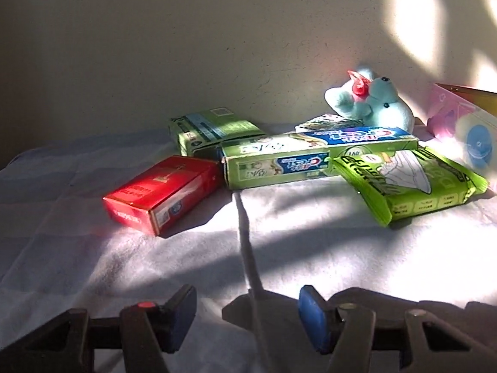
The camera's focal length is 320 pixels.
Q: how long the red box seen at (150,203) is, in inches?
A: 3.7
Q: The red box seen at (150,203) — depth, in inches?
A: 8.7
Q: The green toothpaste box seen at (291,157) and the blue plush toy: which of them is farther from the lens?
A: blue plush toy
